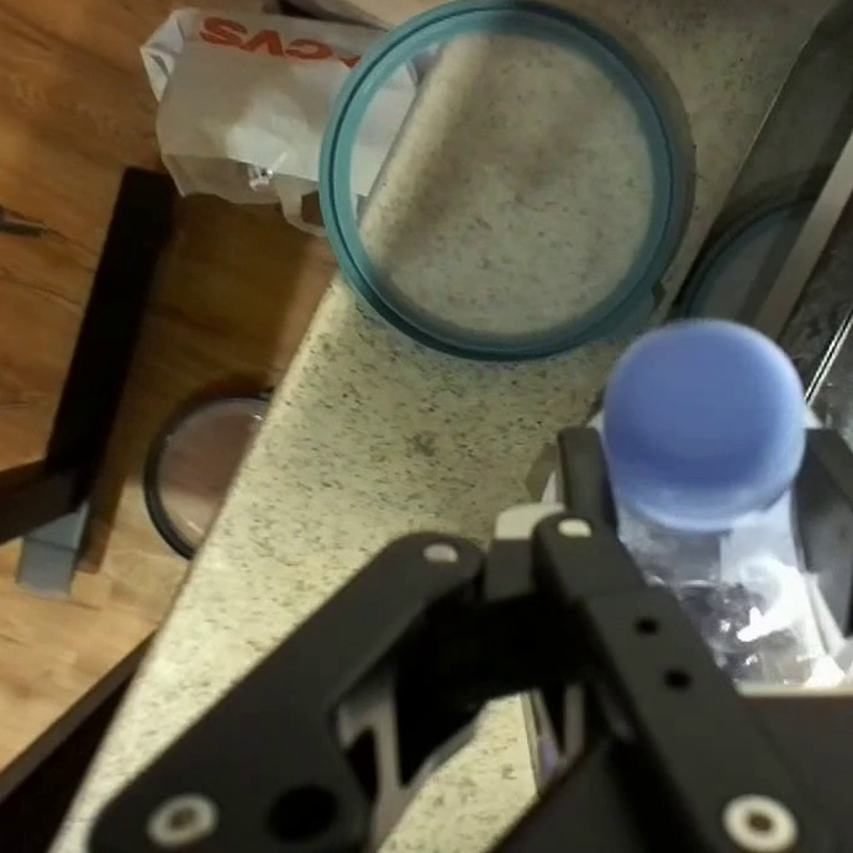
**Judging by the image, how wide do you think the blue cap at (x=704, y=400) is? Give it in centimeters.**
3.4 cm

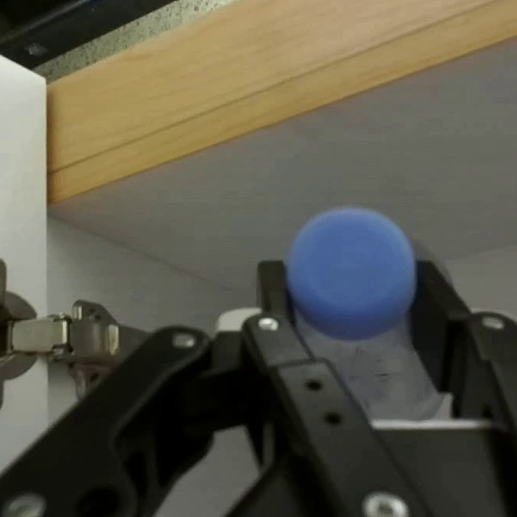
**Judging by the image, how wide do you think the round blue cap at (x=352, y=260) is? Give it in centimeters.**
3.6 cm

